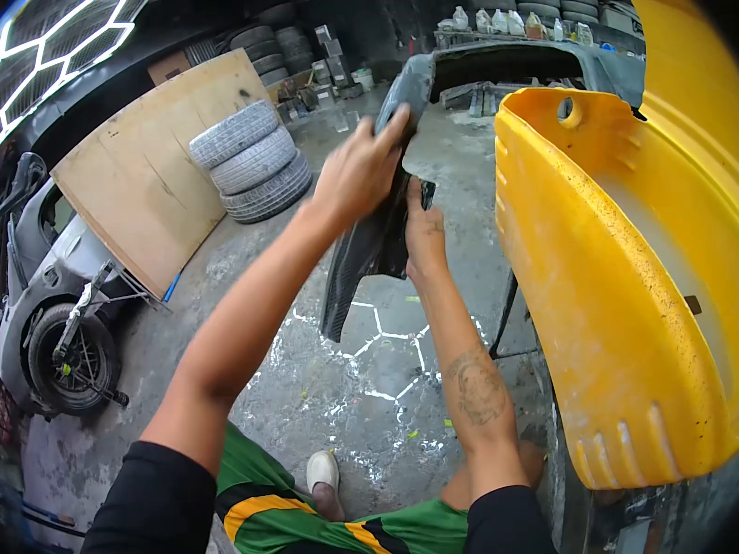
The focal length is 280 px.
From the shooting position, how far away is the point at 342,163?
0.977ft

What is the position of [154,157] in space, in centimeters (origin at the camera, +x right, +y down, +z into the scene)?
(-150.4, -85.6, 143.1)

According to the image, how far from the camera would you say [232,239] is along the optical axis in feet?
6.134

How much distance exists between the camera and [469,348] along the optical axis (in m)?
0.312

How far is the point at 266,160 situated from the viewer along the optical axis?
1.528 meters

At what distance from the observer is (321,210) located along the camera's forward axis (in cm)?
29.7

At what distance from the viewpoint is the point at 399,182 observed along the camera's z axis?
36.2 cm

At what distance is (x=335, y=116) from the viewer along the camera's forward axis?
142.49 inches

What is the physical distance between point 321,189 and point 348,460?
801 millimetres

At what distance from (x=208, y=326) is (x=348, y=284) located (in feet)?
0.676

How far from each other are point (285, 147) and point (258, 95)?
1.165 meters

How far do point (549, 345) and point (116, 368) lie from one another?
2130 millimetres

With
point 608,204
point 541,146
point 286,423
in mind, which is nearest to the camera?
point 608,204

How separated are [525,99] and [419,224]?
0.209 metres

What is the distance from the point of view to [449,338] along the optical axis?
0.320m

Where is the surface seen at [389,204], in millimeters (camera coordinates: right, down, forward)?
(26, -96, 368)

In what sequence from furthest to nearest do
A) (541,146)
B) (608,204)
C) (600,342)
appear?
(541,146)
(600,342)
(608,204)

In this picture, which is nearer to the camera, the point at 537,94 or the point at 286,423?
the point at 537,94

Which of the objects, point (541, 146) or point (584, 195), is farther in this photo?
point (541, 146)

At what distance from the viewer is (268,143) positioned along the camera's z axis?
5.035 feet

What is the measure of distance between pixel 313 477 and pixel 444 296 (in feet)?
2.448

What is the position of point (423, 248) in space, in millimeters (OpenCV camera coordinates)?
(65, -35, 339)

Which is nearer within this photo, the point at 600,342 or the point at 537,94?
the point at 600,342
